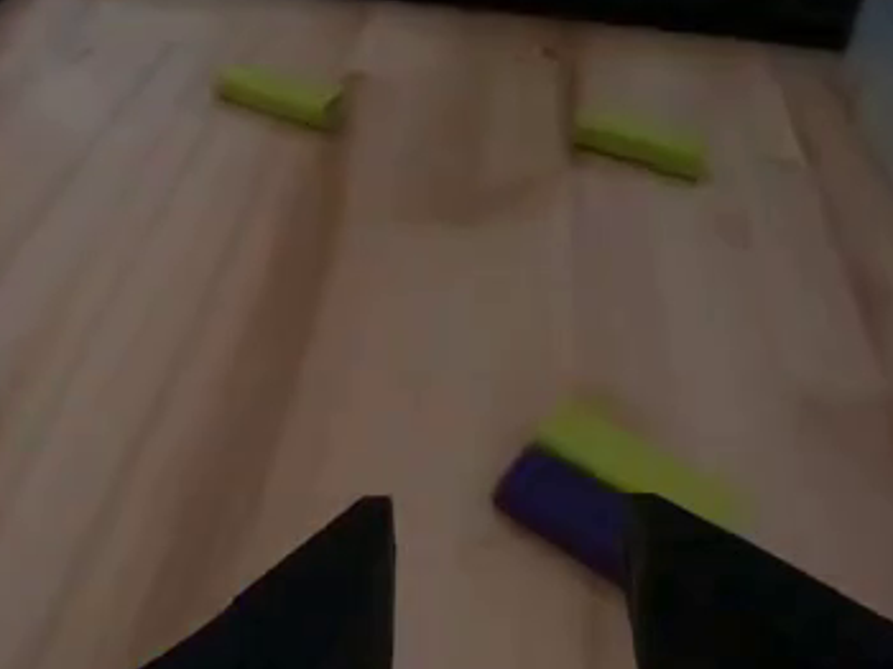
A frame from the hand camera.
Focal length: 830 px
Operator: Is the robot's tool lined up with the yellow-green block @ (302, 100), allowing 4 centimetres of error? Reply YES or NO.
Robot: NO
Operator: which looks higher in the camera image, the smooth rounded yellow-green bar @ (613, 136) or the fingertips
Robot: the smooth rounded yellow-green bar @ (613, 136)
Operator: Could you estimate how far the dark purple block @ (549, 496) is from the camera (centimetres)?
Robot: 28.3
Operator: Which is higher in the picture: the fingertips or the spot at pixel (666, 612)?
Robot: the fingertips
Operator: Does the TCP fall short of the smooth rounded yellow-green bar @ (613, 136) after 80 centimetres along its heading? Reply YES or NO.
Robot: NO
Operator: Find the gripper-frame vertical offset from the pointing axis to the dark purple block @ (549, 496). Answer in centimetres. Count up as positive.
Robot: -7.6
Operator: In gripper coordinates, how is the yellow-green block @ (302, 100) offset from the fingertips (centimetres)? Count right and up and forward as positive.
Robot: (-8.5, 4.9, 39.0)
